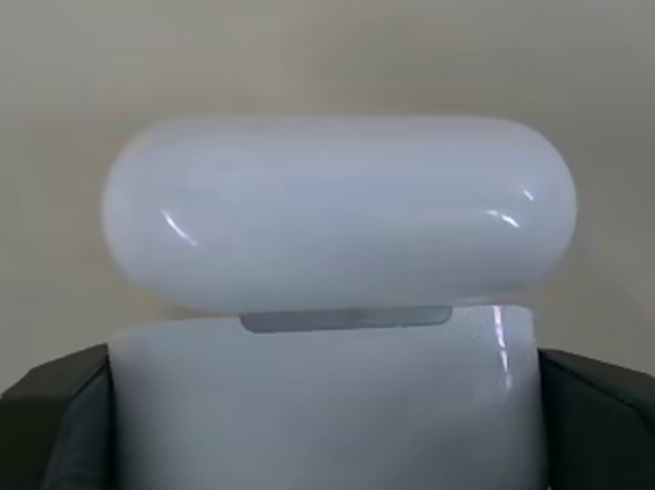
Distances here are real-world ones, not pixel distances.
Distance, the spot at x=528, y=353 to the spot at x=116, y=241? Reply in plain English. In the real scene, the spot at x=528, y=353 and the spot at x=116, y=241 are separated by 0.05 m, point to point.
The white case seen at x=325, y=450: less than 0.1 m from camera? yes
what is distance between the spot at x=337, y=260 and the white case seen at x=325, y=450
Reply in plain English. A string stretched from the spot at x=337, y=260 to the white case seen at x=325, y=450 would measure 0.02 m.
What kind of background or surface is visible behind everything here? It's a plain, out-of-focus beige surface.
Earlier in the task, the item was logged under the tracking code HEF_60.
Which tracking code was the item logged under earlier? The item was logged under the tracking code HEF_60.
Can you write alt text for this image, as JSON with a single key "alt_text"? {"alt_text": "Close-up of a glossy white case with a rounded lid between two dark gripper fingers, against a blurry beige background"}
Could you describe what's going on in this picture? A glossy white object with a rounded lid and a grey hinge strip, resembling an open earbud case, is seen up close. Dark gripper-like pieces sit on either side of its lower part, and the background is a blurry beige.
